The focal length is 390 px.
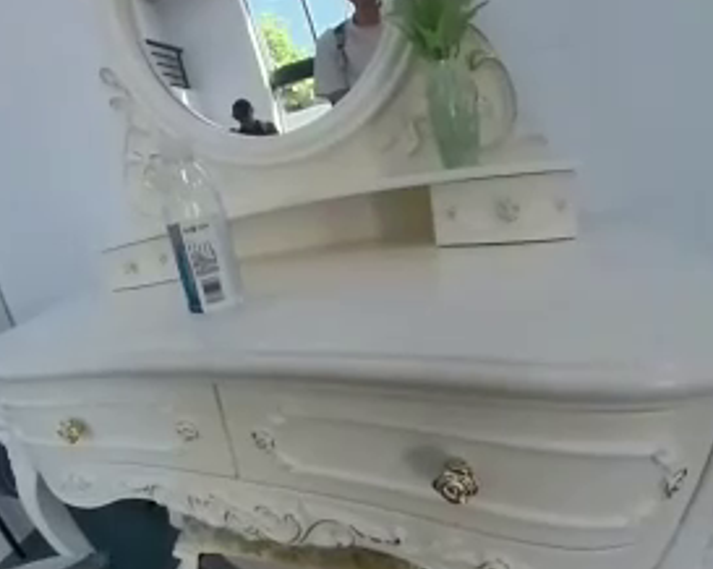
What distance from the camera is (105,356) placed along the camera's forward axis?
32.4 centimetres

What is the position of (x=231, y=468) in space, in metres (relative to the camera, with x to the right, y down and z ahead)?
(-0.113, 0.183, 0.354)

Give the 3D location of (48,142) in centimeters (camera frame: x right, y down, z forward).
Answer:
(-62.0, -34.9, 67.3)

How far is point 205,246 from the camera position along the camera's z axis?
34.6 centimetres

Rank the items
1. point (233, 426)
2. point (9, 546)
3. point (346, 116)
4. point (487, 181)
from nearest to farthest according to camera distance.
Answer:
point (233, 426), point (487, 181), point (346, 116), point (9, 546)

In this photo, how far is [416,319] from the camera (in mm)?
332

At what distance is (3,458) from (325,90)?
0.842 meters

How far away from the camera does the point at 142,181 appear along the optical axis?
0.658 m

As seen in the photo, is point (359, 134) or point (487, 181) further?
point (359, 134)

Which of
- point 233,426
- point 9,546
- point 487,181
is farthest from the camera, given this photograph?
point 9,546

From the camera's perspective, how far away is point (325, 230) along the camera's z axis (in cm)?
64.9

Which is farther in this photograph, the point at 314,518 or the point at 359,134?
the point at 359,134

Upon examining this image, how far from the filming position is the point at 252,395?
12.50 inches

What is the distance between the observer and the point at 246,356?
301mm

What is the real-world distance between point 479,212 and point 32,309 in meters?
1.058

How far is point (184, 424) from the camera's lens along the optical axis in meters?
0.342

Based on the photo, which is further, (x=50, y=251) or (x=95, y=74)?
(x=50, y=251)

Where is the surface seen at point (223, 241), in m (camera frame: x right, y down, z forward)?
(-0.119, -0.043, 0.359)

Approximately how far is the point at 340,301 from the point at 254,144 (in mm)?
364

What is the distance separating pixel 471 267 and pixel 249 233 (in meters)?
0.363

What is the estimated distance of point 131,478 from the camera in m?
0.376

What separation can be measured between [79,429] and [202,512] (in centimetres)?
17.9

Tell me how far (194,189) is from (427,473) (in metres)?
0.310
